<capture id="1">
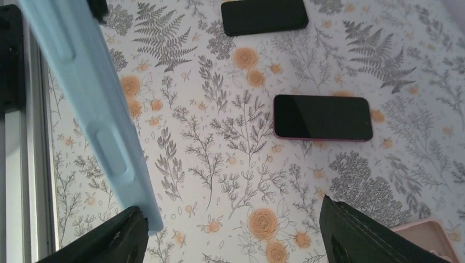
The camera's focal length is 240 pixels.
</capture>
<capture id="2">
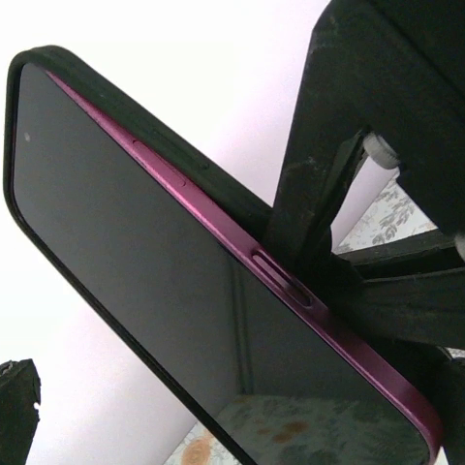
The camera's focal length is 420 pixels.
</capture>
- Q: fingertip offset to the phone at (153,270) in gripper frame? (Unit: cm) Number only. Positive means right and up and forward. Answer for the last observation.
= -2.3, 1.2, 3.0
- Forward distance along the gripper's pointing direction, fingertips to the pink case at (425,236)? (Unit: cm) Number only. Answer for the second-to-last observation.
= 15.8
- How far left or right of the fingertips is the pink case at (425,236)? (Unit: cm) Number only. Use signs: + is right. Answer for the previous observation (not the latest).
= 25.0
